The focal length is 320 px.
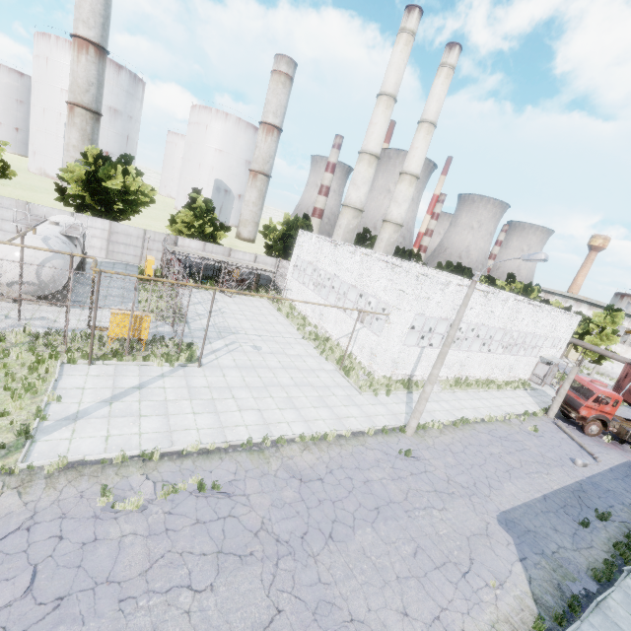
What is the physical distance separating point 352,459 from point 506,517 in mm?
6598

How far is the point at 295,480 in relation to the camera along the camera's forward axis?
454 inches

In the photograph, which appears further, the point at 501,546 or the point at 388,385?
the point at 388,385

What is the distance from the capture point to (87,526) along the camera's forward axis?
8.09m

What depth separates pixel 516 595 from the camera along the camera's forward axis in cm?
974

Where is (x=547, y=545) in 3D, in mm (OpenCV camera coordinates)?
(8906, 8830, 12102)

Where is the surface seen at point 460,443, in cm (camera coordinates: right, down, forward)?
(804, 706, 1744)

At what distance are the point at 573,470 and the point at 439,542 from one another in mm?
12993

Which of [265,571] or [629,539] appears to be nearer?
[265,571]

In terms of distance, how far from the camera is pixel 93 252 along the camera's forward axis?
99.1ft

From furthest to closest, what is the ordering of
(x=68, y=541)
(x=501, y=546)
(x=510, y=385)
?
(x=510, y=385) > (x=501, y=546) > (x=68, y=541)

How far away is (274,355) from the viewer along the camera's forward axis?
69.5ft

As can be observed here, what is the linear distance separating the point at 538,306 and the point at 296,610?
3104cm

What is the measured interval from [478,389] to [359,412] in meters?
14.5

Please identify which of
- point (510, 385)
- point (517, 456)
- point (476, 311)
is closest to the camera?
point (517, 456)

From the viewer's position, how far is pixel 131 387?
13758 millimetres

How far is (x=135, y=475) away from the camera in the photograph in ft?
32.1

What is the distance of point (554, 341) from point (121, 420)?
4206 centimetres

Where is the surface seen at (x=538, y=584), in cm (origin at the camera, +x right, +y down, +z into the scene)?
(734, 883, 1038)

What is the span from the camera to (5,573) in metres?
6.79

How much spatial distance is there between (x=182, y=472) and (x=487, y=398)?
918 inches

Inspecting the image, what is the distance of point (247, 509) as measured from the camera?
9883mm

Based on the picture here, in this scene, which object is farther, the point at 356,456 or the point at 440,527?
the point at 356,456
